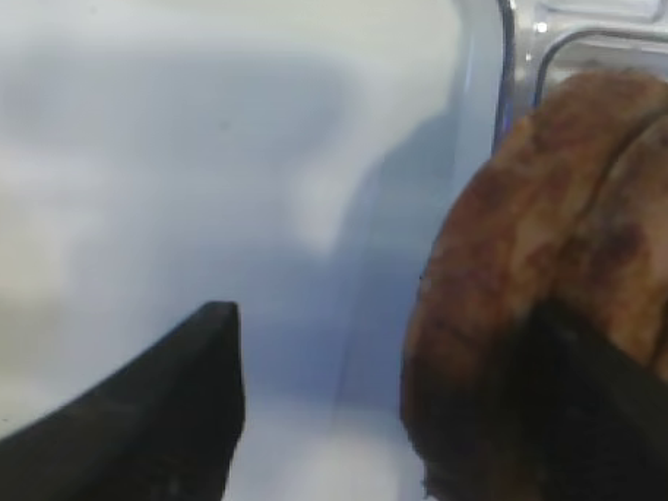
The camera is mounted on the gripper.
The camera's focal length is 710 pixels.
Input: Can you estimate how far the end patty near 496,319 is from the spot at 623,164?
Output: 35 mm
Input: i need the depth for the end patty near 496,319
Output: 109 mm
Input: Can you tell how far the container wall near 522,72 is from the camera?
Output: 166 mm
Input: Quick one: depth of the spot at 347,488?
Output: 224 mm
